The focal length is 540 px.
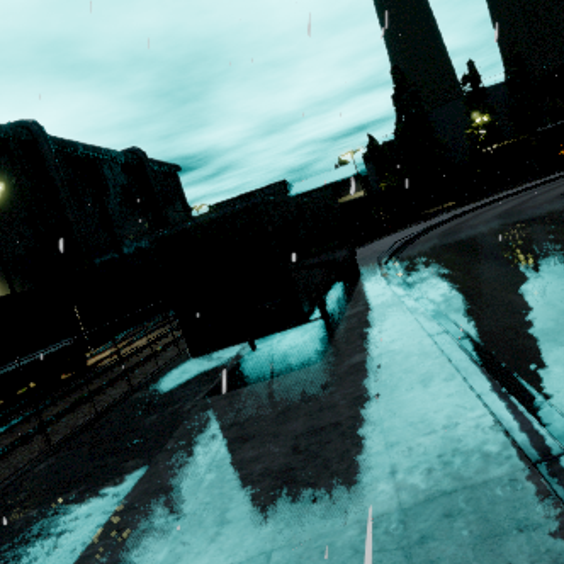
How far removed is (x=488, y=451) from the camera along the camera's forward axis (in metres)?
5.38

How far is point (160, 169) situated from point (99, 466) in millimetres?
55005

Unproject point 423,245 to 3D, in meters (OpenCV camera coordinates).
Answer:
(8.41, -2.15, 31.07)

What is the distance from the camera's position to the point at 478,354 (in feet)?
29.3

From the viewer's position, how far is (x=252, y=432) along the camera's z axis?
869cm

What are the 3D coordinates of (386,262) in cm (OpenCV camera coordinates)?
(548, -103, 2754)

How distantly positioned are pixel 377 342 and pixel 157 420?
5.89m

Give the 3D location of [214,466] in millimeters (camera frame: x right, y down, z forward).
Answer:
(-886, 2551, 7858)

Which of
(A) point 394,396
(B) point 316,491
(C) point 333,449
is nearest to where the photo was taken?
(B) point 316,491

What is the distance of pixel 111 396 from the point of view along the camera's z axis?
16814 millimetres

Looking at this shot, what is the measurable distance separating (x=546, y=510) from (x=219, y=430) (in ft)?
20.0

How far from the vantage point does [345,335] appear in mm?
13204

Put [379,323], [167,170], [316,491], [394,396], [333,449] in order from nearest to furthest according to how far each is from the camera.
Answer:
[316,491] → [333,449] → [394,396] → [379,323] → [167,170]

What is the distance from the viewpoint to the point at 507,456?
203 inches

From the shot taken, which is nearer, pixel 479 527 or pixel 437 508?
pixel 479 527

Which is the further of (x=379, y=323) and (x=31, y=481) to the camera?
(x=379, y=323)

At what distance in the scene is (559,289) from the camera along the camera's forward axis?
11.2 meters

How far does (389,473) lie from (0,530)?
6.72 metres

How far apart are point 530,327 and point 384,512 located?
230 inches

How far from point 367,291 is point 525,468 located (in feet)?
47.3

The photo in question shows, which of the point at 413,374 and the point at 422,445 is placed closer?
the point at 422,445

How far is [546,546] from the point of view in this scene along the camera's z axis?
3.81 metres

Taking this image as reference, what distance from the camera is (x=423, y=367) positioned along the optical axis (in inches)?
341
